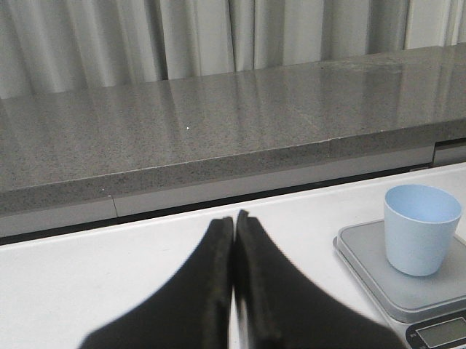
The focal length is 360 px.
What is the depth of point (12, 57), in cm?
100.6
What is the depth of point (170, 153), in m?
0.616
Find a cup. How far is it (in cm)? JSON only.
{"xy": [421, 229], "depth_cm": 36.6}
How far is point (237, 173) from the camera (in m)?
0.607
